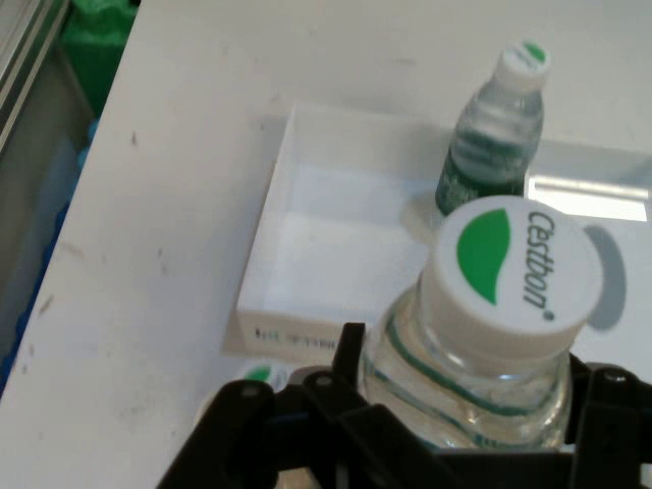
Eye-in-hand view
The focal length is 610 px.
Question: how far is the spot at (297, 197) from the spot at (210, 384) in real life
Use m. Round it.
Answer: 0.19

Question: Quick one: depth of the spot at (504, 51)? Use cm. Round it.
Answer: 40

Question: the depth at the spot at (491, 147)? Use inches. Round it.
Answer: 17

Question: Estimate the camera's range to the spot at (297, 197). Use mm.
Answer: 562

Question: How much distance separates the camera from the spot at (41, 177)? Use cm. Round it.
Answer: 91

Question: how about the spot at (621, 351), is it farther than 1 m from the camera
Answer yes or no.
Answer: no

